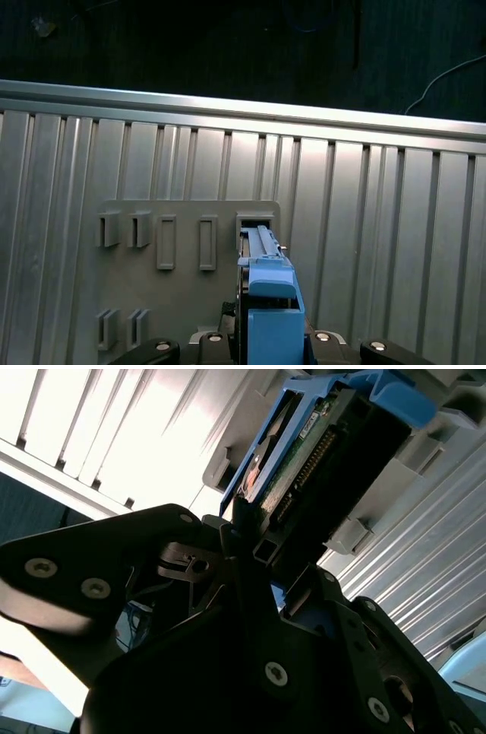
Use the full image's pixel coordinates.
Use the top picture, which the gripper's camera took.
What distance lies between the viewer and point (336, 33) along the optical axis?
1.150 m

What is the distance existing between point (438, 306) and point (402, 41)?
113.1 cm

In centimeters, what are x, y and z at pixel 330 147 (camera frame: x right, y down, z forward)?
(10.1, -4.5, 34.7)

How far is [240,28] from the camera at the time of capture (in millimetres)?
1170

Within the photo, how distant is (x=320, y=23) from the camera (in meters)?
1.155

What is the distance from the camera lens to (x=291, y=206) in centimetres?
34.4

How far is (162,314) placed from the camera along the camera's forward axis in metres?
0.335

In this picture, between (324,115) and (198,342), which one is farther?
(324,115)

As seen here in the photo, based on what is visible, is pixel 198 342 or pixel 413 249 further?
pixel 413 249

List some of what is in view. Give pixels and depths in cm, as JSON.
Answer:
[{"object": "holder plate", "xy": [190, 289], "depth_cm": 33.4}]

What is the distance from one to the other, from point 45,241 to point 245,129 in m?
0.271

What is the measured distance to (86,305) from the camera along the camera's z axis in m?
0.347

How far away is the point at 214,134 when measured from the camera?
1.141 feet

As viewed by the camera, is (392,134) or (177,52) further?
(177,52)

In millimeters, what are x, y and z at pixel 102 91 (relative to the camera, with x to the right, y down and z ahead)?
(-166, -112, 352)

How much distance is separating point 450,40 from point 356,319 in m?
1.257

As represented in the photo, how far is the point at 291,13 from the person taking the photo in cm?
116.2

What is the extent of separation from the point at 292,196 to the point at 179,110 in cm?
16.5
